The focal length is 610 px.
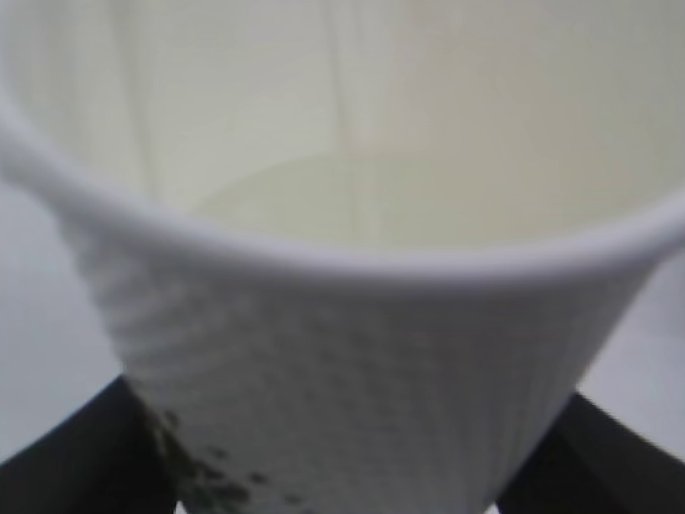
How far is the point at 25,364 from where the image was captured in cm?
32.6

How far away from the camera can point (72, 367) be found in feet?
1.066

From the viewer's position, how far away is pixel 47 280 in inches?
14.79

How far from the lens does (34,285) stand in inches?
14.64

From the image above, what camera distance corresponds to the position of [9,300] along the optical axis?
0.363m

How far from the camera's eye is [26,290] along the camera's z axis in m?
0.369

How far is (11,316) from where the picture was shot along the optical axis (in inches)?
13.88
